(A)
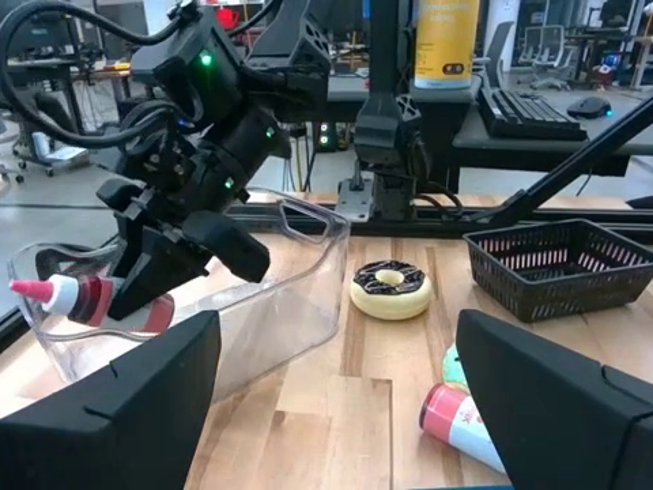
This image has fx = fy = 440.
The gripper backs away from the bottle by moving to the right.
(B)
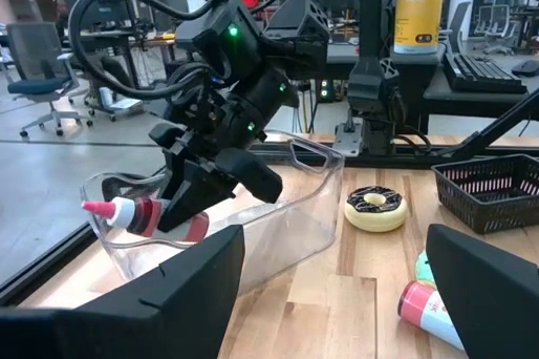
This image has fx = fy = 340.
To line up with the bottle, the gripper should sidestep left.
